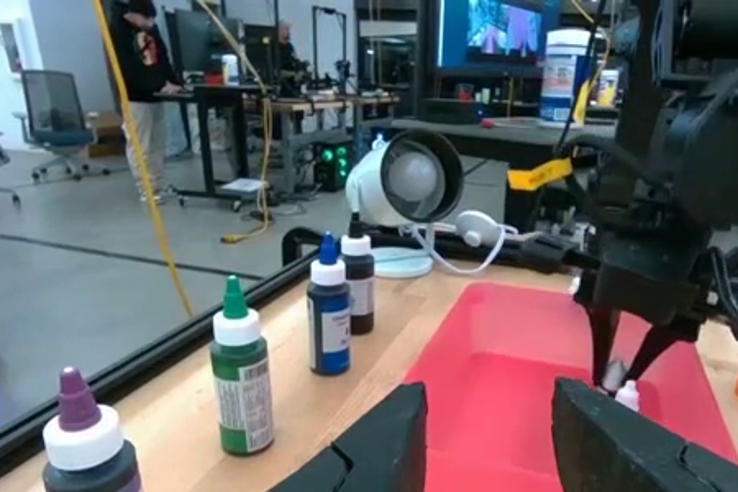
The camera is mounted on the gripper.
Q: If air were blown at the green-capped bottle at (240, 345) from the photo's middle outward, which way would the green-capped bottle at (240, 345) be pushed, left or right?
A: left
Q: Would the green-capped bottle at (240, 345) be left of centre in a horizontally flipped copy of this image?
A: no
